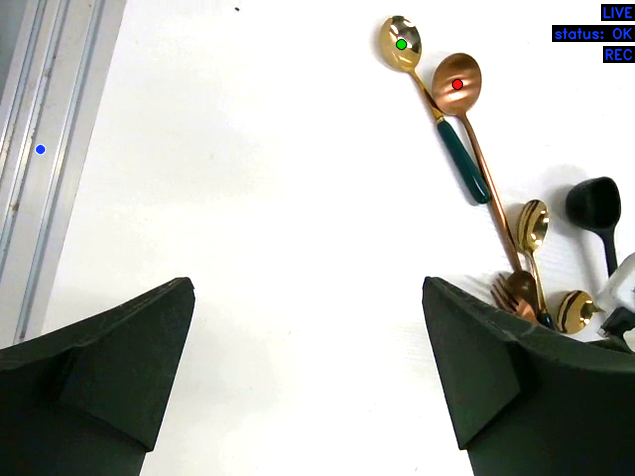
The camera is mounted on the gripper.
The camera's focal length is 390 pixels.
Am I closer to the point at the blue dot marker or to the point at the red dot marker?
Go with the point at the red dot marker.
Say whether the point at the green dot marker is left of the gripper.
no
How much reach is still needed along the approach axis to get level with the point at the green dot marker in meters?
Still 0.261 metres.
